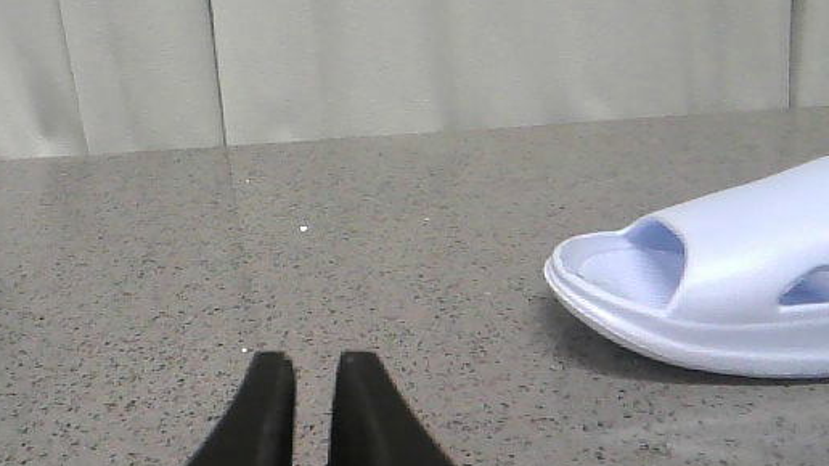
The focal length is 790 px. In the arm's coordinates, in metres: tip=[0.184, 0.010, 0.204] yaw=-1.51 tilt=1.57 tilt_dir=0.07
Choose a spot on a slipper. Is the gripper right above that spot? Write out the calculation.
Slipper: at (712, 283)
Where the gripper would land: below the image
Offset right in the image ≈ 0.136 m
Offset up in the image ≈ 0.155 m
Image right, in the arm's axes = (cos(yaw), sin(yaw)) = (cos(-1.51), sin(-1.51)) = (0.061, -0.998)
Image up, in the arm's axes = (-sin(yaw), cos(yaw)) = (0.998, 0.061)
Move = offset right × image right + offset up × image up = 0.136 × (0.061, -0.998) + 0.155 × (0.998, 0.061) = (0.163, -0.126) m
Target = tip + move = (0.184, 0.010) + (0.163, -0.126) = (0.347, -0.116) m
Distance to move = √(0.163² + (-0.126)²) = 0.206 m
Lined up (within 0.02 m)? 0.206 ≥ 0.02, so no
